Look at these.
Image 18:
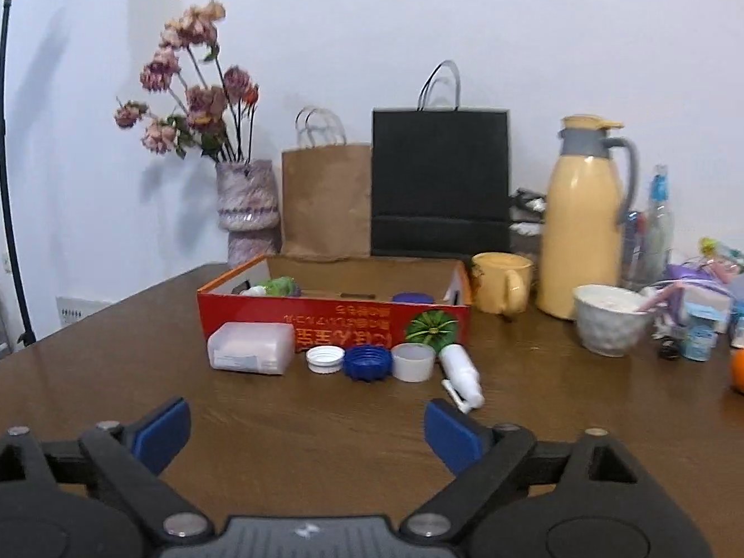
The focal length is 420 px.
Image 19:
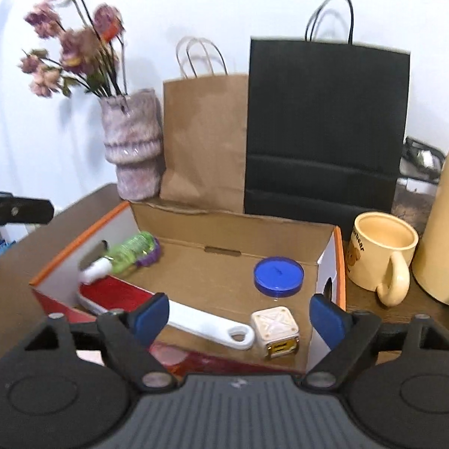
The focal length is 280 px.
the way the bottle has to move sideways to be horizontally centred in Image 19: right.
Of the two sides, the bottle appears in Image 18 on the right.
